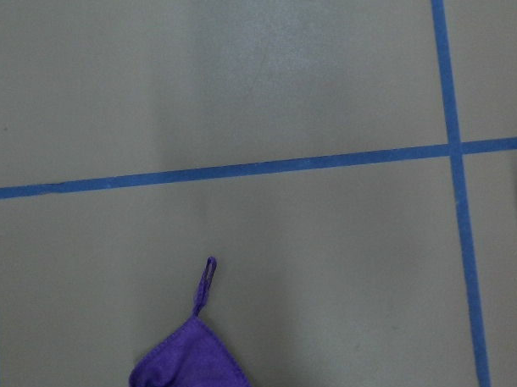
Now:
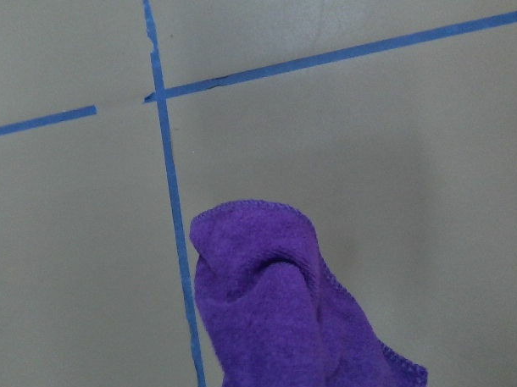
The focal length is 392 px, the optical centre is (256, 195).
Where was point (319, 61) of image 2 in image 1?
[163, 179]
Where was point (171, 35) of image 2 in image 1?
[6, 128]
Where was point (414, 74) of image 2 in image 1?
[260, 207]
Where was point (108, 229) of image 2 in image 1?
out of view
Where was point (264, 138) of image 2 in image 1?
[96, 258]
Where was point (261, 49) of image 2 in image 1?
[103, 157]
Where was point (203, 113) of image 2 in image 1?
[33, 222]
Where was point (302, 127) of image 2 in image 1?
[139, 251]
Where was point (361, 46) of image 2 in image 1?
[209, 168]
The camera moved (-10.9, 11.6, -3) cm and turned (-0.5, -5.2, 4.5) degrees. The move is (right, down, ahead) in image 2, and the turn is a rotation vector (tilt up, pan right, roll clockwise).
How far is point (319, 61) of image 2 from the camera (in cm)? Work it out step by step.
Match in image 1: (163, 179)
Lens distortion: small
Without the rotation = (163, 179) rotated by (0.5, 5.2, -4.5) degrees = (199, 182)
Disparity in y = 182 - 61 = 121 px
Pixels from centre = 182 - 195 = -13 px
Depth = (focal length * move down - pixels from centre * move ahead) / disparity = (392 * 11.6 - (-13) * (-3)) / 121 = (4547.2 - 39) / 121 = 4508.2 / 121 = 37.3 cm
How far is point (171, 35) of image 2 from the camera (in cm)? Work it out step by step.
Match in image 1: (6, 128)
Lens distortion: small
Without the rotation = (6, 128) rotated by (0.5, 5.2, -4.5) degrees = (49, 146)
Disparity in x = 49 - 171 = -122 px
Pixels from centre = 49 - 256 = -207 px
Depth = (focal length * move right - pixels from centre * move ahead) / disparity = (392 * (-10.9) - (-207) * (-3)) / (-122) = (-4272.8 - 621) / (-122) = -4893.8 / (-122) = 40.1 cm
